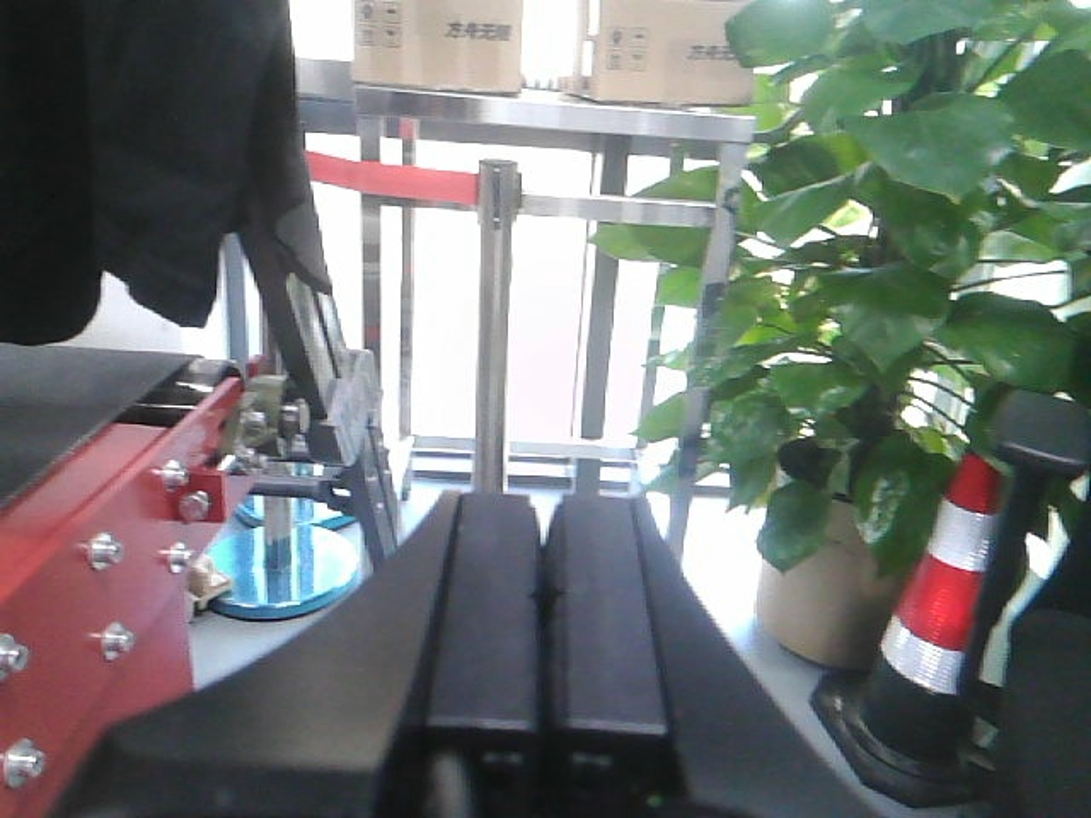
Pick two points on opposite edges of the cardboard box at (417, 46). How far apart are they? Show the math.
Actual size: about 25.3 cm
Edges: (355, 46), (520, 46)
Apparent size = 520 - 355 = 165 px
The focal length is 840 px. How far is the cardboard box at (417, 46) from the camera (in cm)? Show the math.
Distance from the camera = focal length * actual size / apparent size = 840 * 25.3 / 165 = 128.8 cm
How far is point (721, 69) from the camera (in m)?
1.338
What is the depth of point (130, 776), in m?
0.058
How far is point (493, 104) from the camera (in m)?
1.285
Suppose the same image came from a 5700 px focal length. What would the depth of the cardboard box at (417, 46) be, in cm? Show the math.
Distance from the camera = focal length * actual size / apparent size = 5700 * 25.3 / 165 = 874.0 cm
